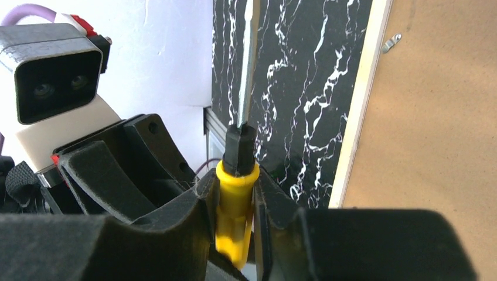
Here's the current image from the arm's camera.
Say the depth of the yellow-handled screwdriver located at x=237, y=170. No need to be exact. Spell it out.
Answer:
Eleven centimetres.
